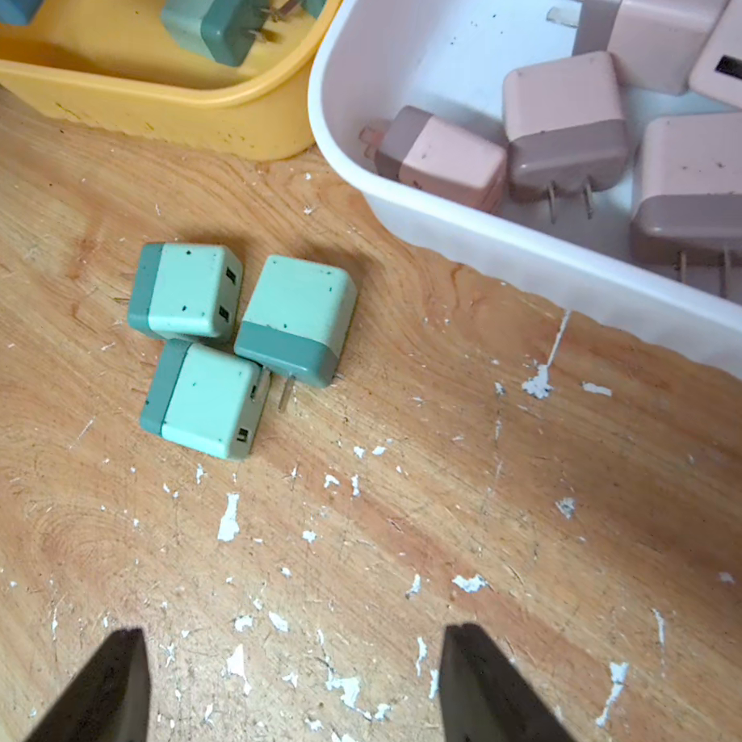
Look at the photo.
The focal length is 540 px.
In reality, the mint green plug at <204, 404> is 5.0 cm wide.
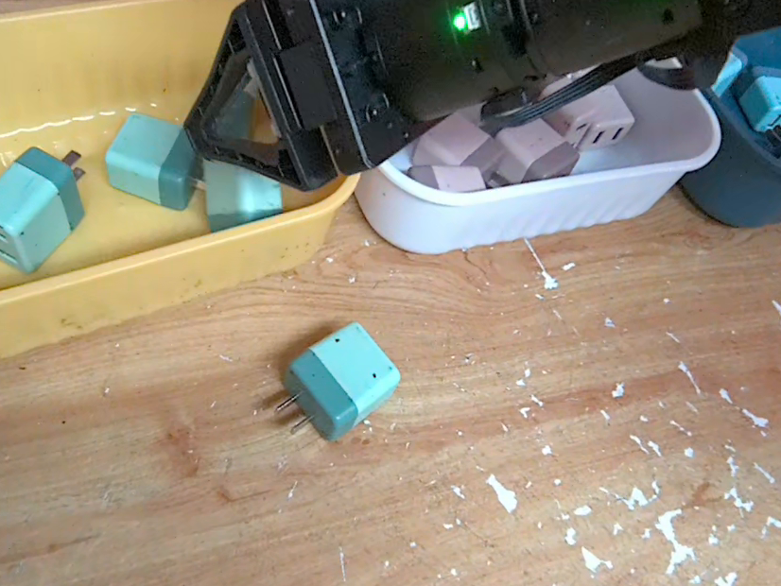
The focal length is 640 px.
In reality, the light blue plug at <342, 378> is 4.9 cm wide.
